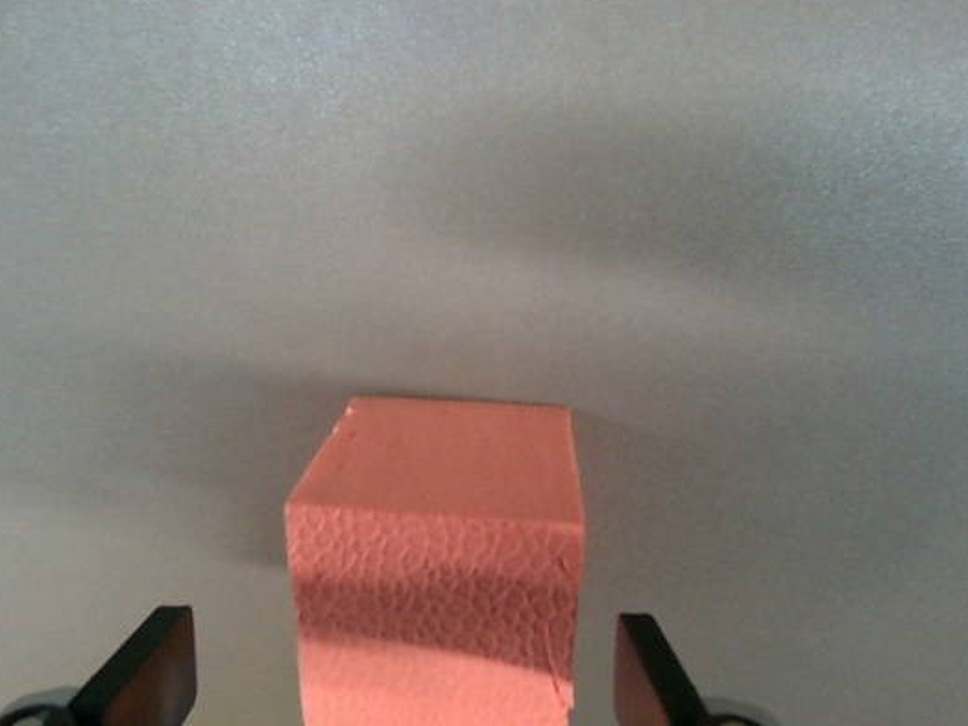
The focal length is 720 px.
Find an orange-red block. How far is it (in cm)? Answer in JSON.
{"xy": [436, 568], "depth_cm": 14.5}
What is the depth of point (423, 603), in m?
0.148
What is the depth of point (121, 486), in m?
0.218
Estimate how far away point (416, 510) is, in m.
0.142
